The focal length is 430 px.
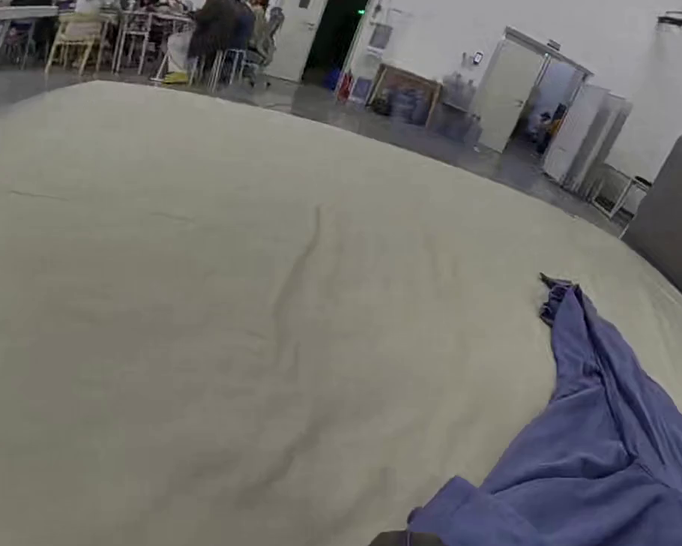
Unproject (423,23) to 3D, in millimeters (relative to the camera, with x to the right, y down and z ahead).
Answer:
(1134, -4036, 6082)

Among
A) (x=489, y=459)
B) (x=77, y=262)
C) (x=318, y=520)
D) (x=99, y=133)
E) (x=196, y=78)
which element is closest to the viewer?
(x=318, y=520)

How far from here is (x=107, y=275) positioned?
1.063 ft

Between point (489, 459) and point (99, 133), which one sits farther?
point (99, 133)

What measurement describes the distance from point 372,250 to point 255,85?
5.636 m

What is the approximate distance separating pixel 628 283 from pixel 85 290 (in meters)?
0.882

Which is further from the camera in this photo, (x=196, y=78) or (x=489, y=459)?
(x=196, y=78)

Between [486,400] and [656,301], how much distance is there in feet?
2.148

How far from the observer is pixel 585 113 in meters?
5.914

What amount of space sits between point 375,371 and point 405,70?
6784 millimetres

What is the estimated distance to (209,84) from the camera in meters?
4.632

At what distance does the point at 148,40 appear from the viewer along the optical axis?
4.405 m

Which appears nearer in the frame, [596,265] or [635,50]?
[596,265]

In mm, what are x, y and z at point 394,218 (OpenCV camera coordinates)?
(74, -78, 597)

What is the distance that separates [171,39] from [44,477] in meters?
4.915

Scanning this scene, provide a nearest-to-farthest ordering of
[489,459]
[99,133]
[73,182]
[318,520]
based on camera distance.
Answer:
[318,520], [489,459], [73,182], [99,133]

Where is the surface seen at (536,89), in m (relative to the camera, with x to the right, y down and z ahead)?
(3.322, -3.446, 6.746)

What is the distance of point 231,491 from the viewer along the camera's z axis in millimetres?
196

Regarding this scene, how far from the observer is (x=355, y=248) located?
1.560 feet

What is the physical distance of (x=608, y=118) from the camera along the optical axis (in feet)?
18.154

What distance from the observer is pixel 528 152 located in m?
7.521

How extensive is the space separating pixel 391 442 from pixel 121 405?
168mm

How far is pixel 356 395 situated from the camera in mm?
279
